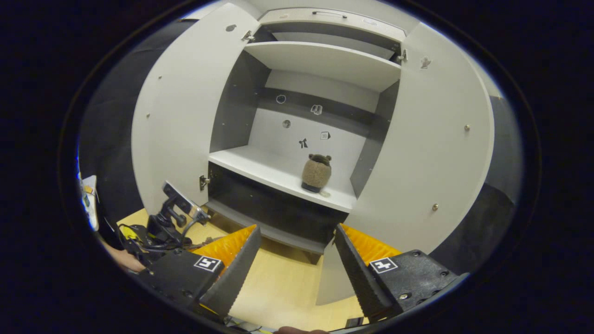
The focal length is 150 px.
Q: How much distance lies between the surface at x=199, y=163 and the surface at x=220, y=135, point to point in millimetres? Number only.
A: 138
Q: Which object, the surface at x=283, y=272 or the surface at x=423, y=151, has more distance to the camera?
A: surface at x=283, y=272
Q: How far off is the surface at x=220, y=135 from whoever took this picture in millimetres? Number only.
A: 453
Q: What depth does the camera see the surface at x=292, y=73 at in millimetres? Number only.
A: 526
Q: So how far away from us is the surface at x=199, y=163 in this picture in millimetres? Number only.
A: 384
